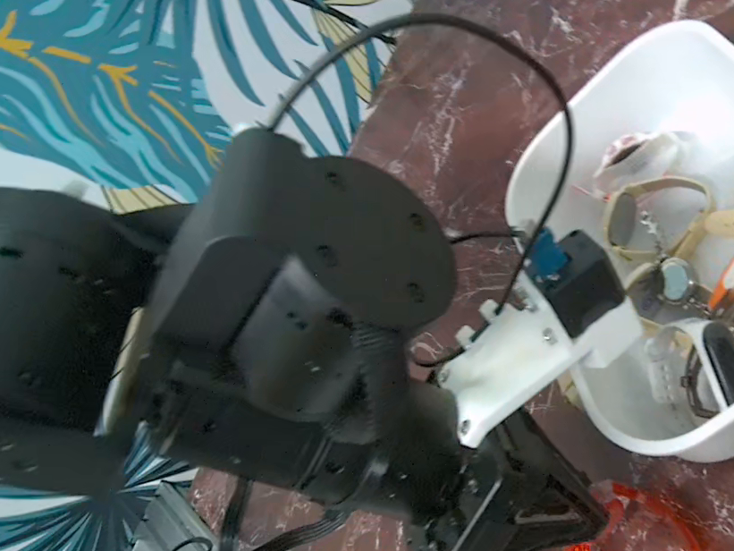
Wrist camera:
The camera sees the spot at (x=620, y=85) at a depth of 38.8cm.
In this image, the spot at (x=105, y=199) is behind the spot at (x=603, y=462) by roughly 46.7cm.
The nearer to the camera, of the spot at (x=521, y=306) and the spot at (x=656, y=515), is the spot at (x=521, y=306).
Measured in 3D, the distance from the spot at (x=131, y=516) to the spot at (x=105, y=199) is 35.8cm.
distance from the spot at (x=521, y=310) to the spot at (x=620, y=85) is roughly 22.4cm
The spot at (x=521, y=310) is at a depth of 24.2cm.
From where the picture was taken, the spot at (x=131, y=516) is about 83.5cm away.
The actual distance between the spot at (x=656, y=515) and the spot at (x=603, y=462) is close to 4.8cm.
